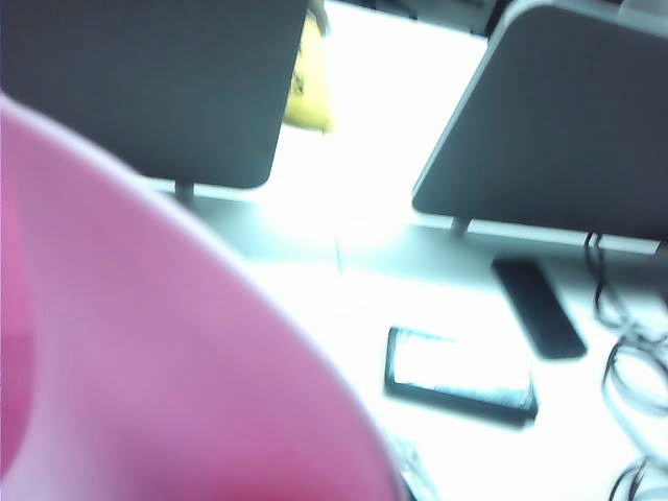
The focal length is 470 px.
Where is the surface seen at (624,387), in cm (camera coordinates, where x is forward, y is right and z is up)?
(62.8, 37.5, -18.3)

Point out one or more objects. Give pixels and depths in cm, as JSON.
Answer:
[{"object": "narrower dark slab", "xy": [538, 307], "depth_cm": 67.4}]

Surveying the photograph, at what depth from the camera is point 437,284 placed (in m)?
0.661

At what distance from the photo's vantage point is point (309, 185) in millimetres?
724

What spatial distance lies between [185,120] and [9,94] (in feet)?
0.556

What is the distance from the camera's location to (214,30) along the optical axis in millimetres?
453

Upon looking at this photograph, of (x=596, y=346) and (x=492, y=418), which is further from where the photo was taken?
(x=596, y=346)

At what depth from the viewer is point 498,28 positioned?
1.646ft

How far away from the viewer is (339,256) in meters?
0.645

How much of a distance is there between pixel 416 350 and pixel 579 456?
0.719ft

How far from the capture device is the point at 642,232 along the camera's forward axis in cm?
77.9

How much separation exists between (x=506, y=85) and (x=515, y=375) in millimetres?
335

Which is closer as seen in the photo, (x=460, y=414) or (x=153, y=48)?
(x=153, y=48)

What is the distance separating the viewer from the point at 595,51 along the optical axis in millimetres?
513

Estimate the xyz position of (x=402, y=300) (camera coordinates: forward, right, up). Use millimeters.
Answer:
(624, 82, -67)

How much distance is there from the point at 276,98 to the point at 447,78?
708 millimetres

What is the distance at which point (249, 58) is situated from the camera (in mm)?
479
